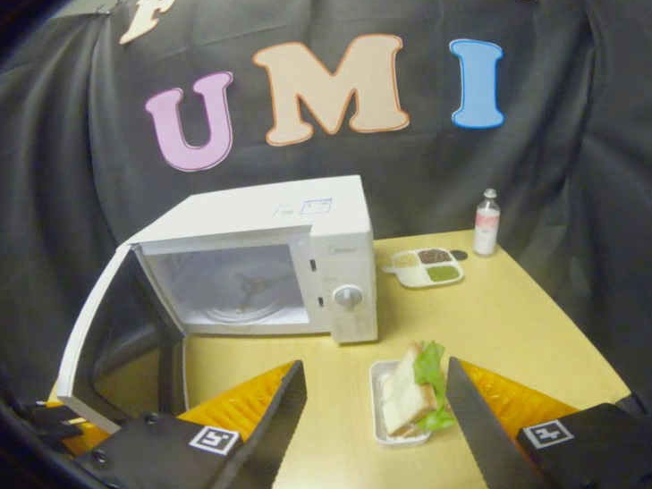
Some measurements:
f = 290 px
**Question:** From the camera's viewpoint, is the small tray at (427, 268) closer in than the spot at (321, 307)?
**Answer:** No.

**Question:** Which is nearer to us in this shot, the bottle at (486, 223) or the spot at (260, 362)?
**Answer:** The spot at (260, 362).

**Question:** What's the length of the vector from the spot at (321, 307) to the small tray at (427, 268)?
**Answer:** 29.9 centimetres.

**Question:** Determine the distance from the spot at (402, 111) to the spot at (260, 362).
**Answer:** 69.2 centimetres.

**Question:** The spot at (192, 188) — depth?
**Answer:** 76.0 centimetres.

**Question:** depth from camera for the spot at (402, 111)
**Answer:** 61.2 centimetres.

